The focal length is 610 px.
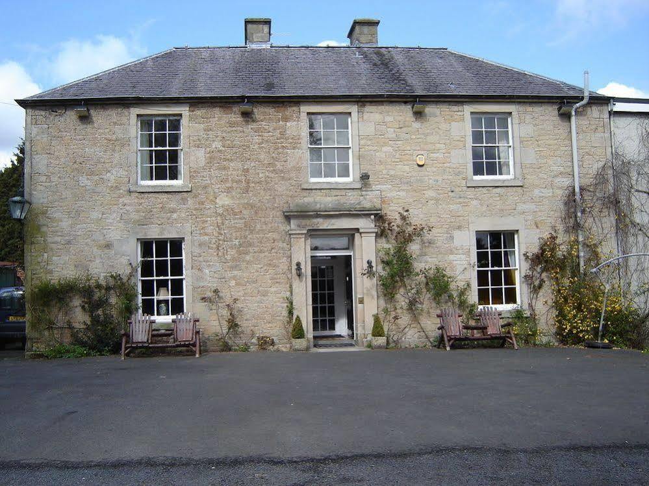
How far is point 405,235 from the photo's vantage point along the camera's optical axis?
513 inches

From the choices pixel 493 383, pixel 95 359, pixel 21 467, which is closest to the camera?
pixel 21 467

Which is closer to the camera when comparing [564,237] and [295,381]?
[295,381]

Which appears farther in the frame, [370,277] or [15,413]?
[370,277]

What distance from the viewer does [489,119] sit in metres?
13.7

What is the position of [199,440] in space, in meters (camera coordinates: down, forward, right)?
(1.91, 5.83, -1.20)

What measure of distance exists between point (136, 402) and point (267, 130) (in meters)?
7.15

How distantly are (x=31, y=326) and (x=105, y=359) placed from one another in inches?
77.2

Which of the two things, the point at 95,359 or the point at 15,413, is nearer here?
the point at 15,413

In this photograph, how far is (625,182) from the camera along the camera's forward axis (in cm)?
1360

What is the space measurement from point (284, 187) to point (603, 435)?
336 inches

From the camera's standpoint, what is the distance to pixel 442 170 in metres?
13.3

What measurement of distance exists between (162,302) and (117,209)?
7.09ft

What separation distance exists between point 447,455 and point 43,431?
4101 mm

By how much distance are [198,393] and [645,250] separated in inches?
415

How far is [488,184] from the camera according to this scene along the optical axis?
1334cm

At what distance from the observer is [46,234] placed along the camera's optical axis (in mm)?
12641

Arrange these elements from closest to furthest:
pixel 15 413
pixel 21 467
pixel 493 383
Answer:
pixel 21 467 < pixel 15 413 < pixel 493 383

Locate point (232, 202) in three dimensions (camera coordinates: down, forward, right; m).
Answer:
(-0.86, 12.88, -1.95)

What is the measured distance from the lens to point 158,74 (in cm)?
1393

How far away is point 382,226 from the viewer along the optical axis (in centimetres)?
1302

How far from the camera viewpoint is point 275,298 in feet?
41.9

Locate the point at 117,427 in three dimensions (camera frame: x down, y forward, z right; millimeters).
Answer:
(1940, 6348, -2171)
